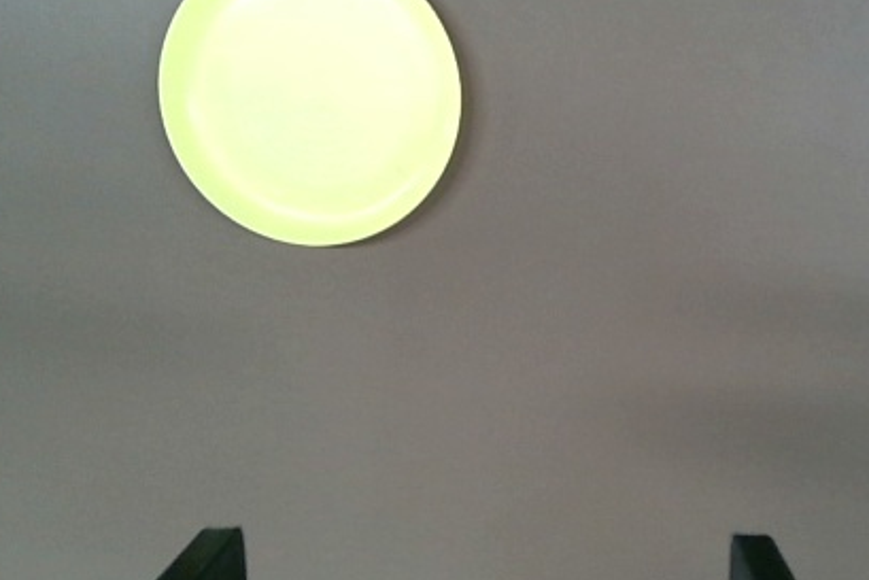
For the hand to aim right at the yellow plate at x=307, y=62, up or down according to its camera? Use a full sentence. In the wrist camera frame, the gripper points at the yellow plate by going up.
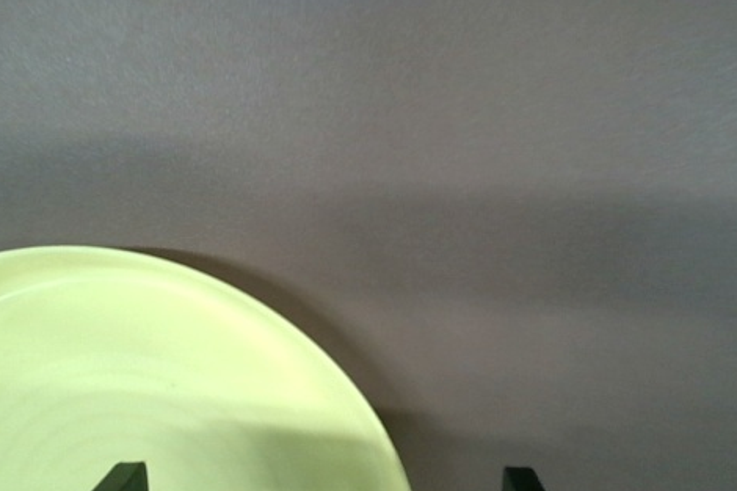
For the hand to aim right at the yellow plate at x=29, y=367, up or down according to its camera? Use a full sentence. In the wrist camera frame, the gripper points at the yellow plate by going up.
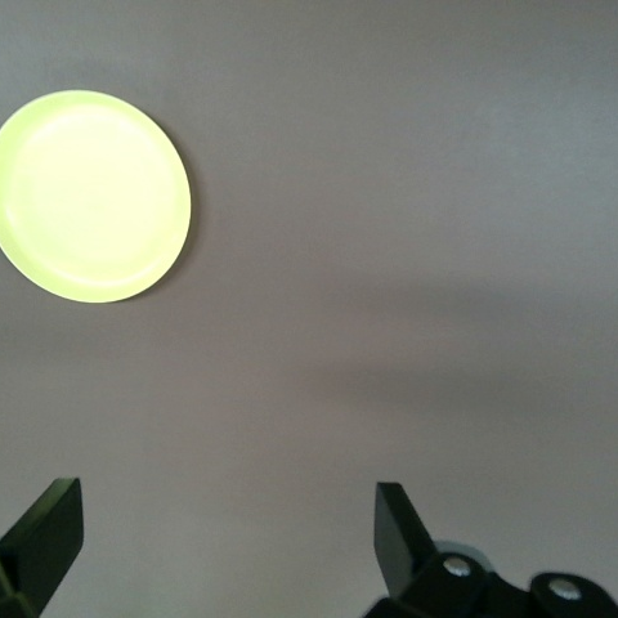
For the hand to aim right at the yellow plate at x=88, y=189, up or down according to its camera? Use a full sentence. In the wrist camera frame, the gripper points at the yellow plate by going up.
